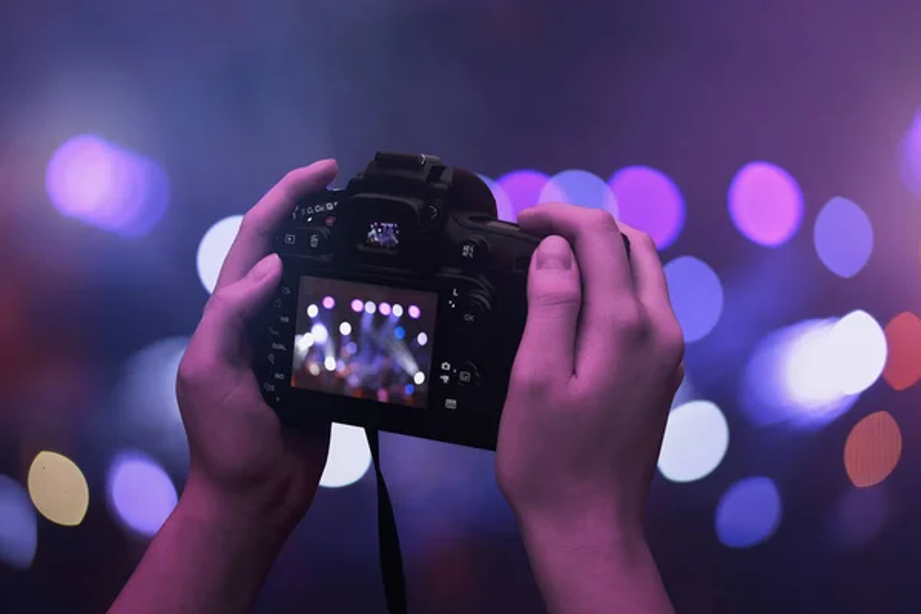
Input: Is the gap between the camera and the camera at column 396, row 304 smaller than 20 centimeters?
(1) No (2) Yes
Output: (1) No
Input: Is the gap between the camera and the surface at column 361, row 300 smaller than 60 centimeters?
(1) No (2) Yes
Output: (2) Yes
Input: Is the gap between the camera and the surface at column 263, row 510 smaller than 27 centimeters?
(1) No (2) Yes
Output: (1) No
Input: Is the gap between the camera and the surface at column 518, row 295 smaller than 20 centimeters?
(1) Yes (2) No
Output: (2) No
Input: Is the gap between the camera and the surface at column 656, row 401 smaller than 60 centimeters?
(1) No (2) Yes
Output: (2) Yes
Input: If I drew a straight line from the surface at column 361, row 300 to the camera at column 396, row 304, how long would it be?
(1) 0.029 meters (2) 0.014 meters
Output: (2) 0.014 meters
